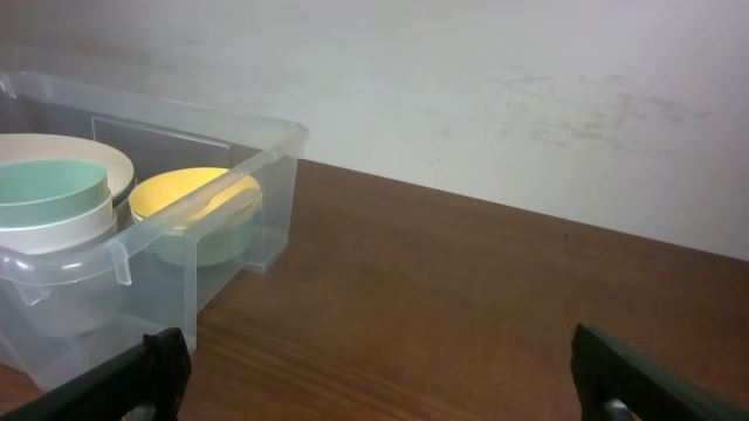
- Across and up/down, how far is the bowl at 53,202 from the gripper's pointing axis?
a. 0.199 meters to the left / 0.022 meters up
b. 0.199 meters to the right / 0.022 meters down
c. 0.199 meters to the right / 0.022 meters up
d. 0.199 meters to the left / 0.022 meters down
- d.
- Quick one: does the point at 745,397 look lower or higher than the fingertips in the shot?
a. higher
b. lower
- b.
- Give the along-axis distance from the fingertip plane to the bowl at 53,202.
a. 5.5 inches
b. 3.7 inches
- a.
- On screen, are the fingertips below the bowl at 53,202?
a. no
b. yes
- b.
